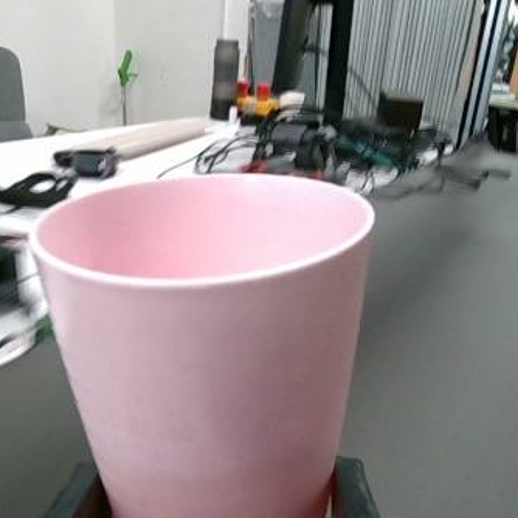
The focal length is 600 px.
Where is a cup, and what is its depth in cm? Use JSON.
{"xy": [203, 293], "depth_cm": 8.8}
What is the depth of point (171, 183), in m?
0.147
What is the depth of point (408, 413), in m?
0.422
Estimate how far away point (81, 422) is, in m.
0.385
